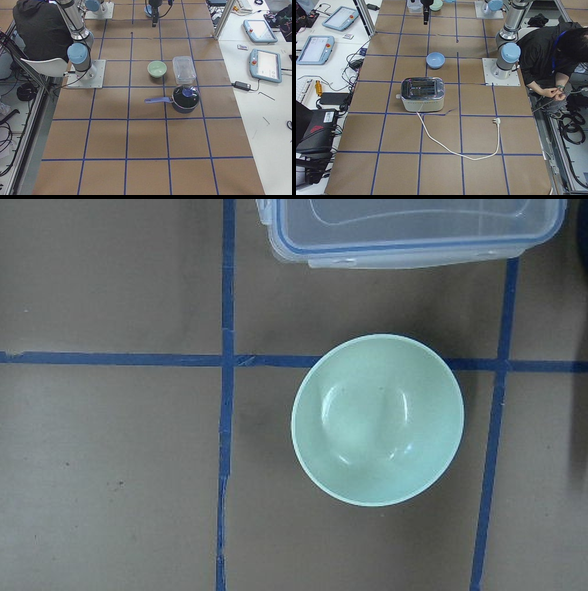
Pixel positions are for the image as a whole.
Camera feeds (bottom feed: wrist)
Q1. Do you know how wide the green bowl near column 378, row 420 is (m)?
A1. Approx. 0.134 m

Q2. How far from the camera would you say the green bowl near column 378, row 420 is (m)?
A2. Approx. 0.473 m

